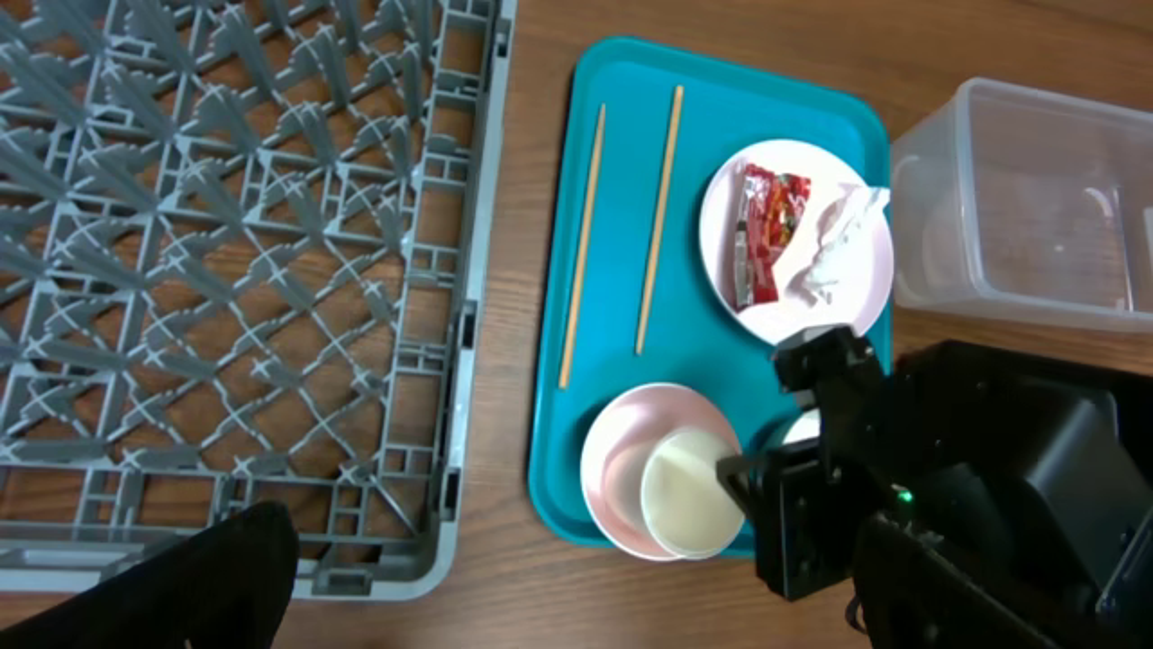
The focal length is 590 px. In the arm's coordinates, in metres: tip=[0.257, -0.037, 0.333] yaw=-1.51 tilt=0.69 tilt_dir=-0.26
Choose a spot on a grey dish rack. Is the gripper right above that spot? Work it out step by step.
Grey dish rack: at (242, 289)
Spot straight below the gripper: (465, 466)
Error right in the image: about -0.146 m
Error up in the image: about 0.112 m
Image right, in the arm's axes = (cos(yaw), sin(yaw)) = (cos(-1.51), sin(-1.51)) = (0.061, -0.998)
Image up, in the arm's axes = (-sin(yaw), cos(yaw)) = (0.998, 0.061)
Move = error right * image right + error up * image up = -0.146 * (0.061, -0.998) + 0.112 * (0.998, 0.061) = (0.103, 0.153) m
Goal = tip + move = (0.257, -0.037) + (0.103, 0.153) = (0.360, 0.116) m
Length of the move = sqrt(0.103^2 + 0.153^2) = 0.184 m
Lined up (within 0.02 m)? 0.184 >= 0.02, so no
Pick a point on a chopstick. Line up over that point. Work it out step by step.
Chopstick: at (595, 164)
Spot straight below the gripper: (465, 466)
Error right in the image: about 0.100 m
Error up in the image: about 0.234 m
Image right, in the arm's axes = (cos(yaw), sin(yaw)) = (cos(-1.51), sin(-1.51)) = (0.061, -0.998)
Image up, in the arm's axes = (-sin(yaw), cos(yaw)) = (0.998, 0.061)
Move = error right * image right + error up * image up = 0.100 * (0.061, -0.998) + 0.234 * (0.998, 0.061) = (0.240, -0.086) m
Goal = tip + move = (0.257, -0.037) + (0.240, -0.086) = (0.497, -0.123) m
Length of the move = sqrt(0.240^2 + (-0.086)^2) = 0.255 m
Already lined up (within 0.02 m)? 0.255 >= 0.02, so no
